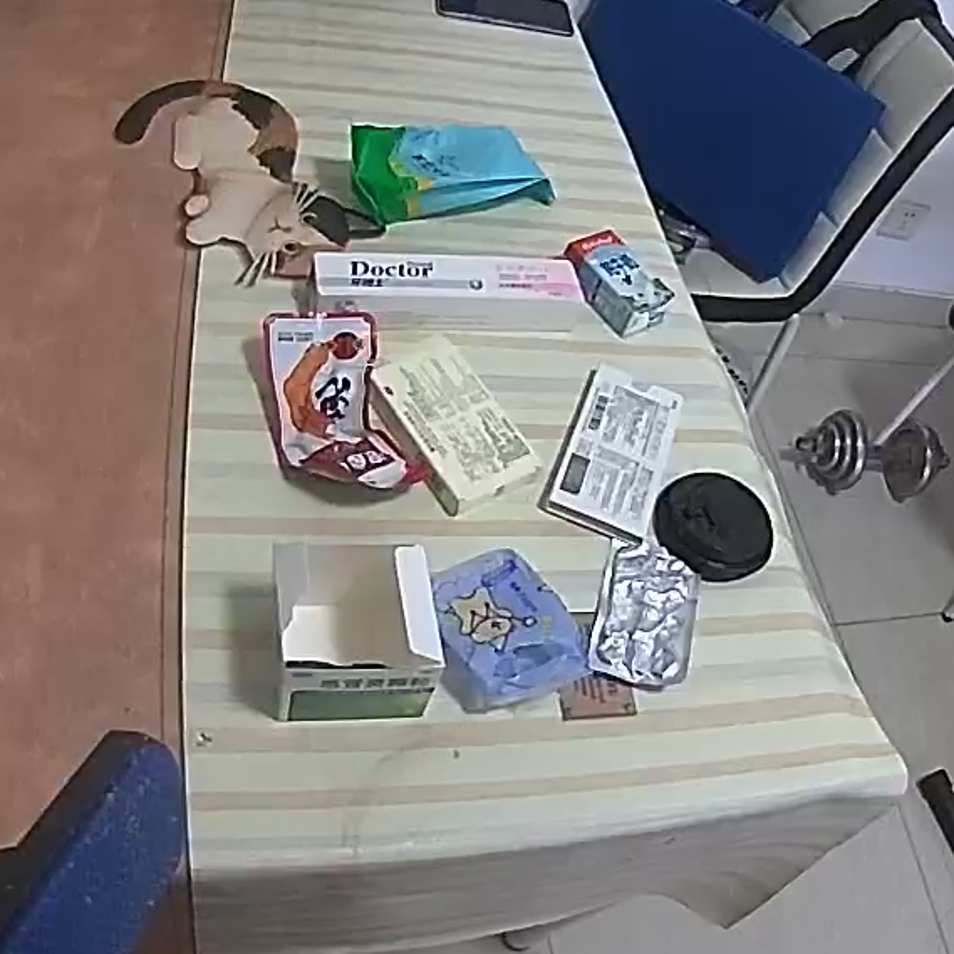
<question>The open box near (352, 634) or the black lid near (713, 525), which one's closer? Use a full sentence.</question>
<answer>The nearer to the camera, of the black lid near (713, 525) and the open box near (352, 634), is the open box.</answer>
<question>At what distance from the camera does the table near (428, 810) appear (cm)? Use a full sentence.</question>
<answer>The estimated depth of the table near (428, 810) from the camera is 55.2 cm.</answer>
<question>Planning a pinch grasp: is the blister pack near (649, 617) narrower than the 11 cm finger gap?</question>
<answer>Yep.</answer>
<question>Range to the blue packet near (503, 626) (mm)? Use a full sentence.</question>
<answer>The distance between the lens and the blue packet near (503, 626) is 612 mm.</answer>
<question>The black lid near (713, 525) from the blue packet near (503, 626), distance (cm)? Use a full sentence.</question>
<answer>The Euclidean distance from the black lid near (713, 525) to the blue packet near (503, 626) measures 18.6 cm.</answer>
